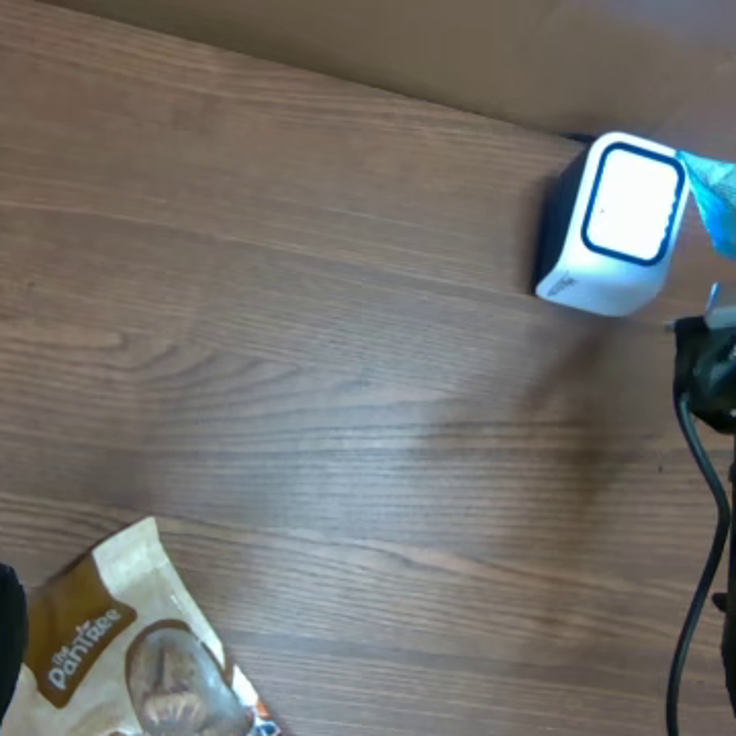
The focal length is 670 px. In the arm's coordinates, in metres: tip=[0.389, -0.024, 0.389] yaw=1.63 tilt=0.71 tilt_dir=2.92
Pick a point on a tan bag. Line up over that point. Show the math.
Tan bag: at (127, 671)
Going straight down, the gripper lands at: (231, 537)
Error right in the image ≈ -0.061 m
Error up in the image ≈ -0.080 m
Image right, in the arm's axes = (cos(yaw), sin(yaw)) = (cos(1.63), sin(1.63)) = (-0.059, 0.998)
Image up, in the arm's axes = (-sin(yaw), cos(yaw)) = (-0.998, -0.059)
Move = error right · image right + error up · image up = -0.061 · (-0.059, 0.998) + (-0.080) · (-0.998, -0.059) = (0.083, -0.056) m
Goal = tip + move = (0.389, -0.024) + (0.083, -0.056) = (0.472, -0.080) m
Distance to move = √(0.083² + (-0.056)²) = 0.100 m
Lined up already (within 0.02 m)? 0.100 ≥ 0.02, so no
